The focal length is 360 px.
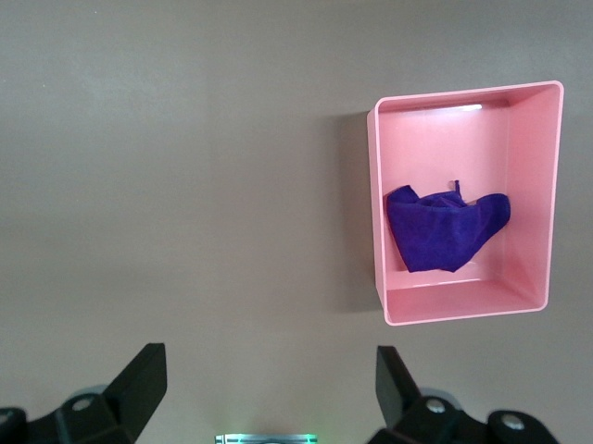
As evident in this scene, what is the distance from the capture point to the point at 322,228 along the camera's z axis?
0.590m

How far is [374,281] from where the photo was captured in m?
0.615

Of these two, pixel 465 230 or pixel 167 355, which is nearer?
pixel 465 230

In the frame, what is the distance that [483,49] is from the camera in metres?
0.527

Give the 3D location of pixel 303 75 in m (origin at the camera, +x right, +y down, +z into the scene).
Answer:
(0.007, -0.221, 0.533)

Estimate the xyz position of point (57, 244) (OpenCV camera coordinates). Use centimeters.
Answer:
(-40.1, 3.5, 59.2)

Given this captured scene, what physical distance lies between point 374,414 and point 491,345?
0.831 feet

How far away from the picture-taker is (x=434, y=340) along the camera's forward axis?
0.643 meters

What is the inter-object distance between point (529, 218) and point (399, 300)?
0.755ft

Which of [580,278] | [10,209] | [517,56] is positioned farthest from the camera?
[580,278]

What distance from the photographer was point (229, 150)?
557mm

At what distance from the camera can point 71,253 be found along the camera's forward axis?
0.596m

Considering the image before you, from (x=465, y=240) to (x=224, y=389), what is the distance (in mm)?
500

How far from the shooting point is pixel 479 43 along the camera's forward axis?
0.525m

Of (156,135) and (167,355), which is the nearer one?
(156,135)

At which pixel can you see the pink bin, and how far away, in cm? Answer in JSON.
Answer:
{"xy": [463, 310], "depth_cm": 53.3}

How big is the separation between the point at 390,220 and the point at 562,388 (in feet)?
1.583

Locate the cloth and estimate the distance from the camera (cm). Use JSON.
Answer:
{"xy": [445, 228], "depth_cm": 54.8}

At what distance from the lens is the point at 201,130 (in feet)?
1.805
